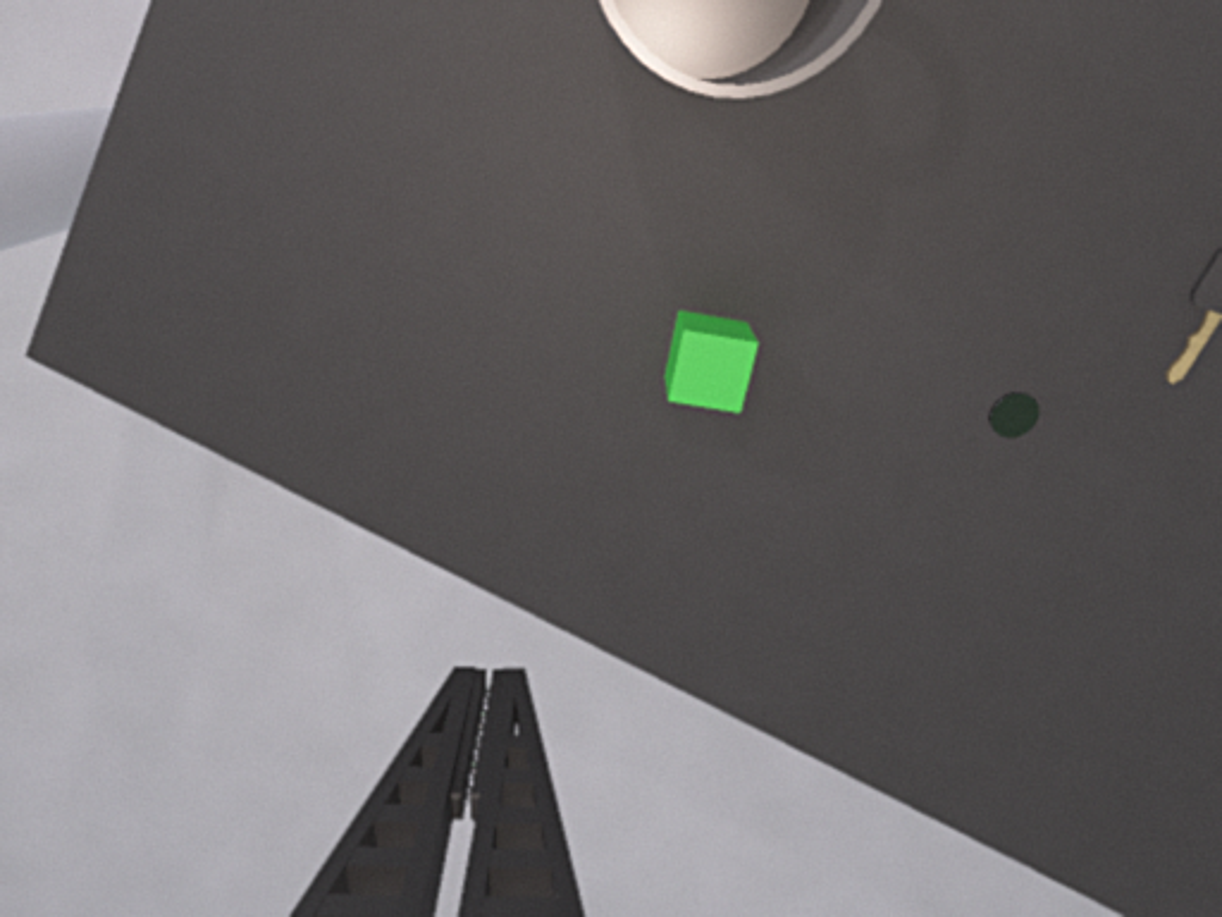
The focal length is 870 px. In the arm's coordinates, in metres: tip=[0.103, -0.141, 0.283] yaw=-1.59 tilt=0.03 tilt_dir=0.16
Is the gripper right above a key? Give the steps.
Key: at (1211, 302)
Spot straight below the gripper: (563, 316)
Gap right in the image ≈ 0.260 m
Gap up in the image ≈ 0.012 m
Image right, in the arm's axes = (cos(yaw), sin(yaw)) = (cos(-1.59), sin(-1.59)) = (-0.019, -1.000)
Image up, in the arm's axes = (-sin(yaw), cos(yaw)) = (1.000, -0.019)
Move = gap right * image right + gap up * image up = 0.260 * (-0.019, -1.000) + 0.012 * (1.000, -0.019) = (0.007, -0.260) m
New position = tip + move = (0.103, -0.141) + (0.007, -0.260) = (0.110, -0.401) m
Distance to move = sqrt(0.007^2 + (-0.260)^2) = 0.260 m
Lined up (within 0.02 m)? 0.260 >= 0.02, so no
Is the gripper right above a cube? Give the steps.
Cube: at (710, 361)
Spot straight below the gripper: (563, 316)
Gap right in the image ≈ 0.057 m
Gap up in the image ≈ -0.009 m
Image right, in the arm's axes = (cos(yaw), sin(yaw)) = (cos(-1.59), sin(-1.59)) = (-0.019, -1.000)
Image up, in the arm's axes = (-sin(yaw), cos(yaw)) = (1.000, -0.019)
Move = gap right * image right + gap up * image up = 0.057 * (-0.019, -1.000) + (-0.009) * (1.000, -0.019) = (-0.010, -0.057) m
New position = tip + move = (0.103, -0.141) + (-0.010, -0.057) = (0.093, -0.198) m
Distance to move = sqrt((-0.010)^2 + (-0.057)^2) = 0.058 m
Lined up (within 0.02 m)? 0.058 >= 0.02, so no
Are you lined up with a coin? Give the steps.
Coin: at (1013, 414)
Spot straight below the gripper: (563, 316)
Gap right in the image ≈ 0.191 m
Gap up in the image ≈ -0.038 m
Image right, in the arm's axes = (cos(yaw), sin(yaw)) = (cos(-1.59), sin(-1.59)) = (-0.019, -1.000)
Image up, in the arm's axes = (-sin(yaw), cos(yaw)) = (1.000, -0.019)
Move = gap right * image right + gap up * image up = 0.191 * (-0.019, -1.000) + (-0.038) * (1.000, -0.019) = (-0.042, -0.190) m
New position = tip + move = (0.103, -0.141) + (-0.042, -0.190) = (0.061, -0.331) m
Distance to move = sqrt((-0.042)^2 + (-0.190)^2) = 0.195 m
Lined up (within 0.02 m)? 0.195 >= 0.02, so no
